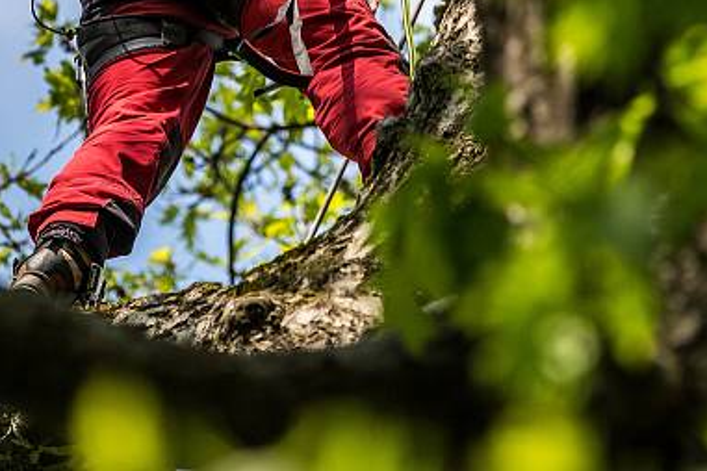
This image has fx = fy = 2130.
1. Looking at this photo, what's the depth of the red trousers at x=182, y=86 (m)?
5.05 m, roughly.
2. Looking at the picture, what's the actual width of the red trousers at x=182, y=86 (m)?
0.46 m
3. Please estimate the real-world length of the red trousers at x=182, y=86, taking its longest visible dimension. Answer in m.
About 0.90 m, I think.
